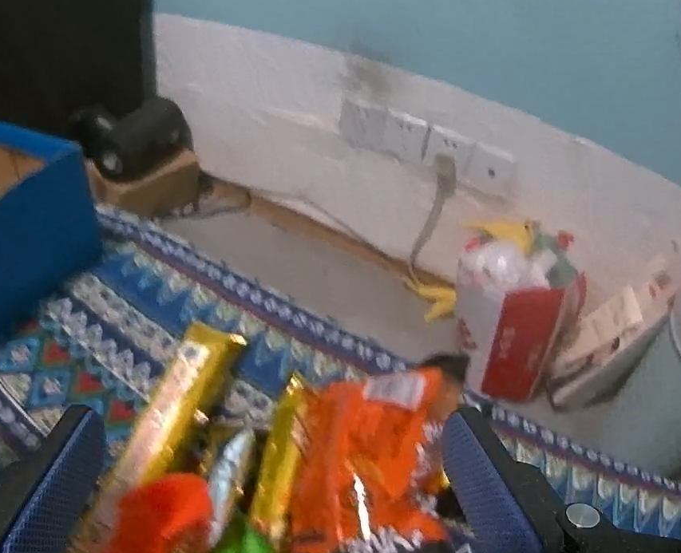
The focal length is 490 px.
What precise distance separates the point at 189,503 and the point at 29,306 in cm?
26.4

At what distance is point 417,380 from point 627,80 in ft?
2.11

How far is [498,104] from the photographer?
0.76 m

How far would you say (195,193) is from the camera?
1132 mm

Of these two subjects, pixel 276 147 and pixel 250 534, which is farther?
pixel 276 147

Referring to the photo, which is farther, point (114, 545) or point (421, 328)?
point (421, 328)

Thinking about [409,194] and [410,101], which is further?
[409,194]

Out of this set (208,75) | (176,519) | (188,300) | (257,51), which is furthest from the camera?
(208,75)

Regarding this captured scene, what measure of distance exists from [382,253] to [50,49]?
2.649ft

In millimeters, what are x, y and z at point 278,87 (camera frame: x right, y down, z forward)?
(-118, -380, 933)

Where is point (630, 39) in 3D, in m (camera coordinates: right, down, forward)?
(0.449, -0.352, 0.587)

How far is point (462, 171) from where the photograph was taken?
855mm

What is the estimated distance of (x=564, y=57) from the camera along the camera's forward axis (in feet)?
2.16

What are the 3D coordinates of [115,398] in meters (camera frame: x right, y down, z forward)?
(-0.163, 0.090, 0.326)

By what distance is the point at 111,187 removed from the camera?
37.61 inches

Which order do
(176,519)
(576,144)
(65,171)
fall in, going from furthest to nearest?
(576,144), (65,171), (176,519)

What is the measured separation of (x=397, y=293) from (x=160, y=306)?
2.186 ft

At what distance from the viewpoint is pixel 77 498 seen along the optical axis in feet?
0.28

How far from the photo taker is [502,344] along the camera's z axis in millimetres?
723

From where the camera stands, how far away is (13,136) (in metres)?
0.38

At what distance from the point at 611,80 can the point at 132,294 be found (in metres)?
0.72

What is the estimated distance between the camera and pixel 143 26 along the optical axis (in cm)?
95.7

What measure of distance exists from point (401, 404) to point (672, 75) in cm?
68.3
